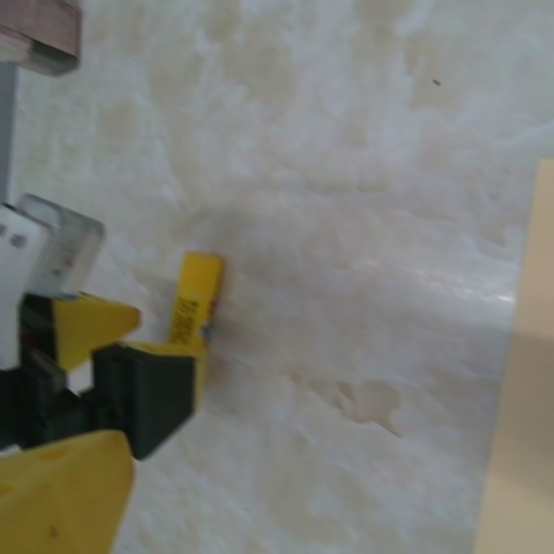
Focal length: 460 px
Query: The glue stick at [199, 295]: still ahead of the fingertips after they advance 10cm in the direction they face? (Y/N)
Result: Y
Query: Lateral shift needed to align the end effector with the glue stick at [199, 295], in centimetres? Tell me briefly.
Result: 9.7cm left, roughly.
